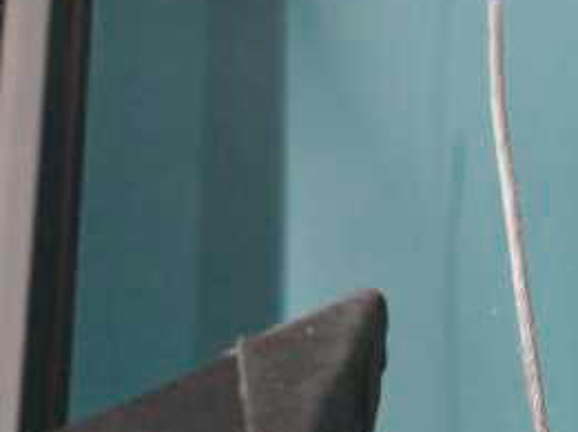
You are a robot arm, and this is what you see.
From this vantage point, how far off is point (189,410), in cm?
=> 10.3 cm
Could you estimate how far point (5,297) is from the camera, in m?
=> 0.196 m
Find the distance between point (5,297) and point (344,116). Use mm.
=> 69 mm
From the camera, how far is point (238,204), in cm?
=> 23.6 cm
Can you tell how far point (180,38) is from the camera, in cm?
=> 24.7 cm
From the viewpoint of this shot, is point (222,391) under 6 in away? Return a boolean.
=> True
